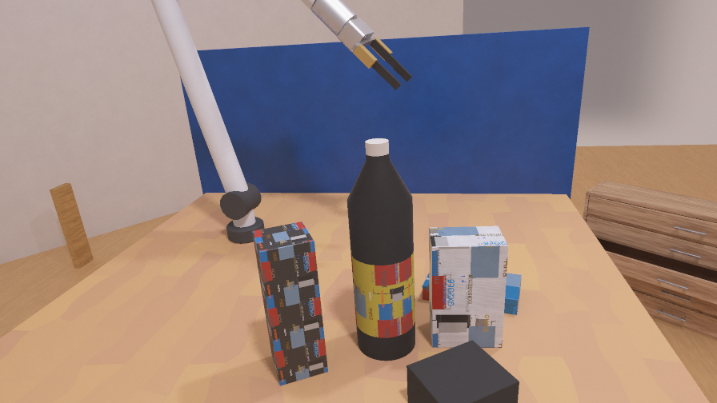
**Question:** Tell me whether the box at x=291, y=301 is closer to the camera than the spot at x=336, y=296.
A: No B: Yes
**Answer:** B

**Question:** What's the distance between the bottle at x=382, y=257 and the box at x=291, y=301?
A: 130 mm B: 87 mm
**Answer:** A

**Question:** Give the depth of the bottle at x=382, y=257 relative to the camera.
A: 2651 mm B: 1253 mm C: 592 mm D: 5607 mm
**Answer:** C

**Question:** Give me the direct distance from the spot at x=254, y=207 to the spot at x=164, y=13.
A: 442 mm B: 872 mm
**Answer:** A

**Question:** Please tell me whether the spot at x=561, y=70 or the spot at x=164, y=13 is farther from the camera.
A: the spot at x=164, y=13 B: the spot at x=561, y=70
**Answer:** B

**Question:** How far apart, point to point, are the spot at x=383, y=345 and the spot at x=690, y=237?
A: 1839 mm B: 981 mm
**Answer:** A

